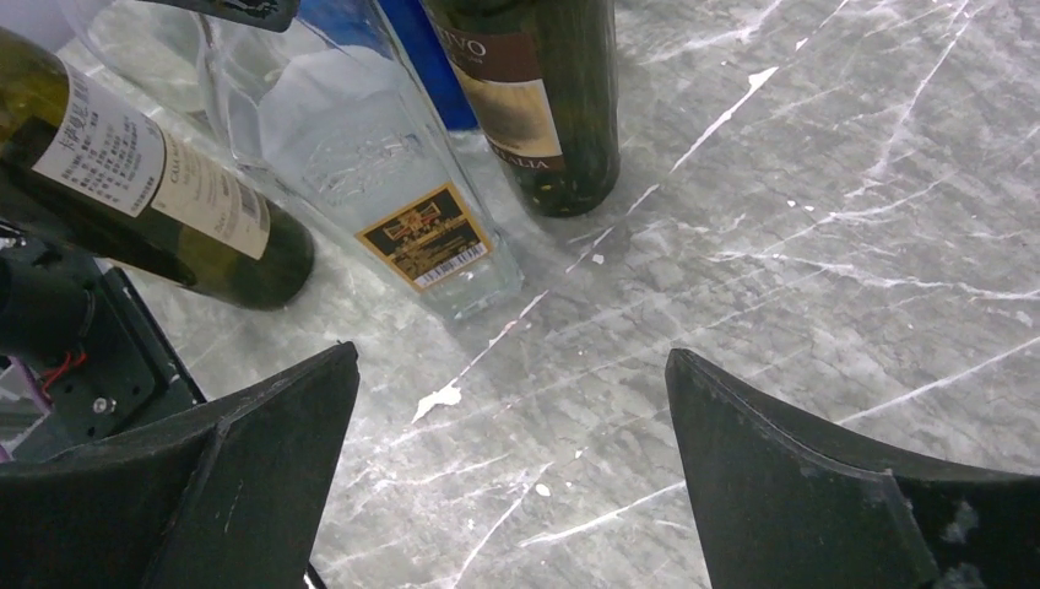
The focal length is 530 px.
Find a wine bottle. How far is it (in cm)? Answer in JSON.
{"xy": [113, 190], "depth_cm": 23.3}
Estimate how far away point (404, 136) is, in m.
0.19
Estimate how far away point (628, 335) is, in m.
0.32
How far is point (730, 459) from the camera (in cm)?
10.1
